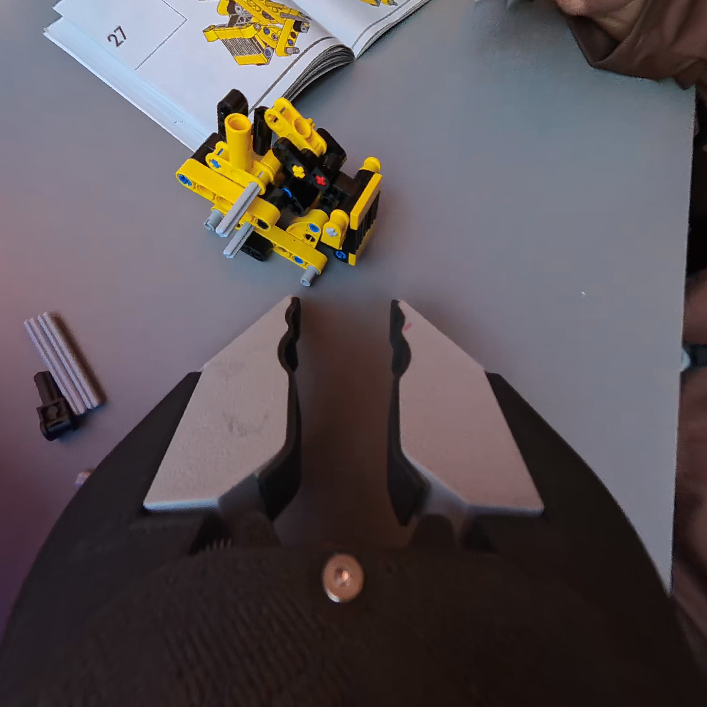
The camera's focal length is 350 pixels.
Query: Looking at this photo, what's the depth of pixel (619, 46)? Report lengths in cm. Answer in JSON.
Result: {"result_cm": 27.8}
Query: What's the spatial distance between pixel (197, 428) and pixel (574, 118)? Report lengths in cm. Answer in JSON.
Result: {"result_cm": 32.5}
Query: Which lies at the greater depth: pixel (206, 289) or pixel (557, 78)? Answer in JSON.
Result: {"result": "pixel (557, 78)"}
